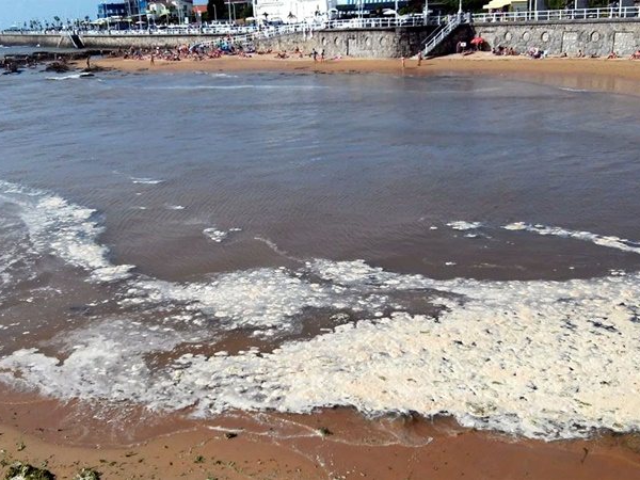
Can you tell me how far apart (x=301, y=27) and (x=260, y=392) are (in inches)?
2071

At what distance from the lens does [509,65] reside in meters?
41.7

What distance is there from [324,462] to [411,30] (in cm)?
4622

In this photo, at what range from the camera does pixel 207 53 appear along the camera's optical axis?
207 ft

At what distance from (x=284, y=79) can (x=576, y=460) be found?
127ft

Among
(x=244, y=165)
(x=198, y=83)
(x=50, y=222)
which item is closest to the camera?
(x=50, y=222)

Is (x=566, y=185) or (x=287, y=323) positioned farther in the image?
(x=566, y=185)

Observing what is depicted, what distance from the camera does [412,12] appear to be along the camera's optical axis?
63.7 meters

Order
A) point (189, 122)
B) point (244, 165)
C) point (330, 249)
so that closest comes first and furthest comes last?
point (330, 249), point (244, 165), point (189, 122)

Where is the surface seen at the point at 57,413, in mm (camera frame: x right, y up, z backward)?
(-2587, -1706, -6817)

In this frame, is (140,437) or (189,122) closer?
(140,437)

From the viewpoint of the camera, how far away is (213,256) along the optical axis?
10.9 metres

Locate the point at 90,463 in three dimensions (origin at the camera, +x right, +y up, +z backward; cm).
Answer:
(-197, -192, -595)

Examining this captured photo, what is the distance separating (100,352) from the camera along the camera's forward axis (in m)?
8.03

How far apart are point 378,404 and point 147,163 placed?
13.1 m

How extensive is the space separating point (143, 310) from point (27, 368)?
1.70 metres

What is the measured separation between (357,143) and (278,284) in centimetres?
1114

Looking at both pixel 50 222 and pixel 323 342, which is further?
pixel 50 222

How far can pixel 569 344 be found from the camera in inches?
297

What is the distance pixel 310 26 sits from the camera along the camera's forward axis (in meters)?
55.6

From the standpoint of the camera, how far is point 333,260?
34.6ft

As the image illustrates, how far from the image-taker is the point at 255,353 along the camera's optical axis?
7768 millimetres

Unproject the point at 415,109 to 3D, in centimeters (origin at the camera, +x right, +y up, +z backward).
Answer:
(376, 514, -2714)
